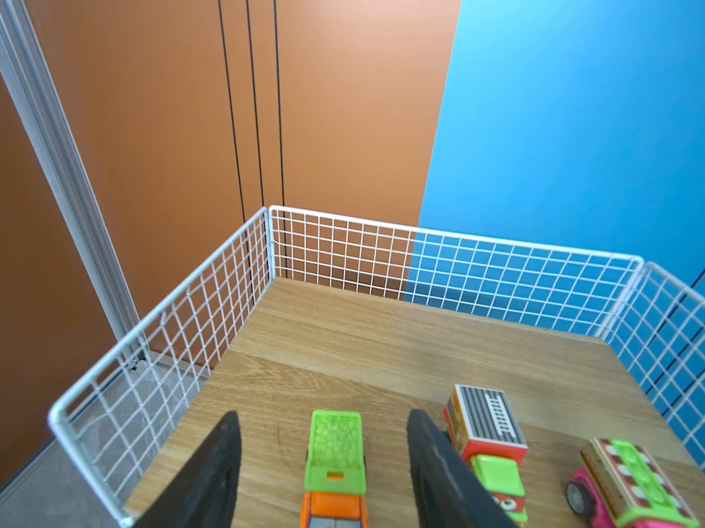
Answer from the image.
Which of the spot at pixel <194, 477> and the spot at pixel <324, 402> is at the front, depth-wise?
[a] the spot at pixel <324, 402> [b] the spot at pixel <194, 477>
[b] the spot at pixel <194, 477>
Depth of the spot at pixel <421, 455> from the viewer?
[a] 18.3 centimeters [b] 39.3 centimeters [c] 8.5 centimeters
[c] 8.5 centimeters
How far back from the lens is the spot at pixel <562, 334>?
[a] 26.8 centimeters [b] 46.1 centimeters
[a] 26.8 centimeters
